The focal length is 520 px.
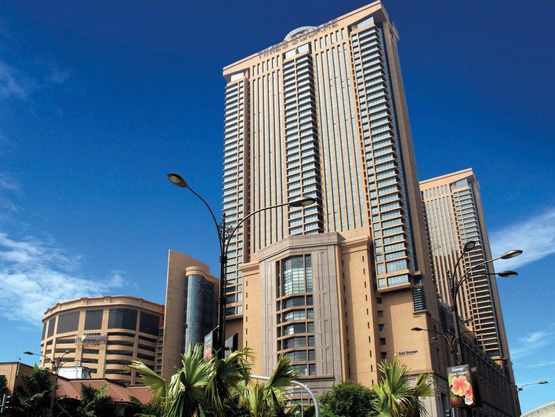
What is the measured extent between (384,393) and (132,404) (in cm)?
3922

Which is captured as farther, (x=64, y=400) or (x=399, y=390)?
(x=64, y=400)

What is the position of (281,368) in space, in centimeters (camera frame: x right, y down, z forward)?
(12, 456, 1472)

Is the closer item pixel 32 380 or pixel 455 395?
pixel 455 395

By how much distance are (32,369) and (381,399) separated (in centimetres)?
4255

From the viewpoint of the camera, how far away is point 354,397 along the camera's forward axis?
79018 mm

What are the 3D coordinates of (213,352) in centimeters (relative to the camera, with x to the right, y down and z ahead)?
(-183, 414, 1481)

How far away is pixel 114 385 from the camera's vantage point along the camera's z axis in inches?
2192

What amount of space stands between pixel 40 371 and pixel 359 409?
47806 mm

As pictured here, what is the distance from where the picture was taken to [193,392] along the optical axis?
1279 centimetres

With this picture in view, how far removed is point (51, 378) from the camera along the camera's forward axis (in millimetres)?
49727

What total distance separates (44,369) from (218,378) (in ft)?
143

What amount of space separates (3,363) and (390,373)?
137ft

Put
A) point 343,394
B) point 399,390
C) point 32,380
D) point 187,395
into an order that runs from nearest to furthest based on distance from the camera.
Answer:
1. point 187,395
2. point 399,390
3. point 32,380
4. point 343,394

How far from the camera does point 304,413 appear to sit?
5522 centimetres

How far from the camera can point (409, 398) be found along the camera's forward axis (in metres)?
19.8

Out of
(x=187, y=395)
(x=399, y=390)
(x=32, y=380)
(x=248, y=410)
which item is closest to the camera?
(x=187, y=395)

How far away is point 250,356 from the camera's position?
1410 cm

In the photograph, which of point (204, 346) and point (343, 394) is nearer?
point (204, 346)

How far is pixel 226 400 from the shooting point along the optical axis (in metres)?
13.9

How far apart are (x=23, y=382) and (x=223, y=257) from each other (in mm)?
40115

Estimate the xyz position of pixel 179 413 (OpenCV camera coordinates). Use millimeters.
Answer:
(-2366, 4965, 12509)

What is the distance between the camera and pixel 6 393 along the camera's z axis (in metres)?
46.0
